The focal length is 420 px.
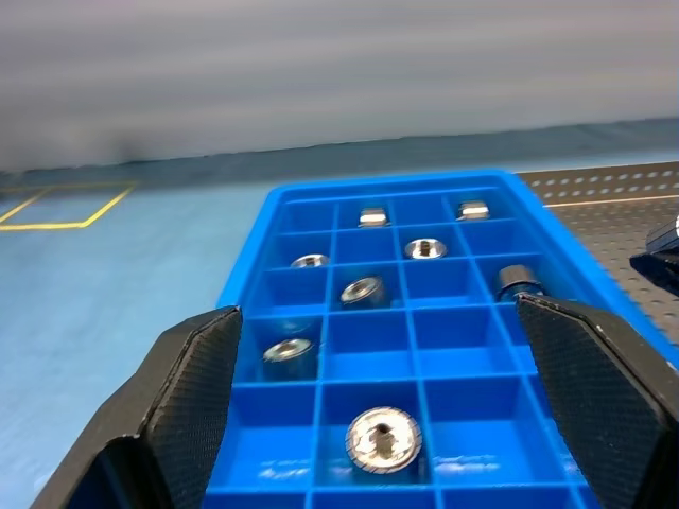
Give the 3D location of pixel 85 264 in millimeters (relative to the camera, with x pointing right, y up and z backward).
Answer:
(-270, -8, -442)

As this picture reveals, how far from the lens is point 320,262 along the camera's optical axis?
0.351 metres

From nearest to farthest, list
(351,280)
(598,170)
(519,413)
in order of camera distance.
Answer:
(519,413) → (351,280) → (598,170)

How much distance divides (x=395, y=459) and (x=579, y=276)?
6.45 inches

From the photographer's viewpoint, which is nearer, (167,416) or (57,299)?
(167,416)

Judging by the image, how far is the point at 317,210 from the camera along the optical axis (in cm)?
41.5

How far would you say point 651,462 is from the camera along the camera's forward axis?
0.201 ft

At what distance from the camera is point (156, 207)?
1.837 ft

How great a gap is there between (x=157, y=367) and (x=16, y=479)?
254mm

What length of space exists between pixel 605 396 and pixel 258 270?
257 mm

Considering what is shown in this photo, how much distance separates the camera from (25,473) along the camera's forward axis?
242mm

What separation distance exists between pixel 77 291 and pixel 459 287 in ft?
1.156

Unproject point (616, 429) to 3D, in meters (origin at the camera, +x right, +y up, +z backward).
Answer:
(0.045, -0.028, -0.068)

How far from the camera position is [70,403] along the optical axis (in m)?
0.283

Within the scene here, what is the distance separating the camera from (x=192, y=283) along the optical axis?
39.4cm

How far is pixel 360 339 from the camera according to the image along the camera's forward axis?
0.280 m

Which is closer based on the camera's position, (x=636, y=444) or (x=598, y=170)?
(x=636, y=444)

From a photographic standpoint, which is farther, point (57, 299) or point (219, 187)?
point (219, 187)

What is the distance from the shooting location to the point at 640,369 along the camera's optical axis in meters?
0.066

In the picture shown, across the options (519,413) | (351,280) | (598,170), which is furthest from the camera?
(598,170)

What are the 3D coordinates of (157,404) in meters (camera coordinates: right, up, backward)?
(-0.028, -0.023, -0.064)

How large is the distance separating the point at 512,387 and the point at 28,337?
374 mm

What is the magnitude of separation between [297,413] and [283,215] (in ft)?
0.689
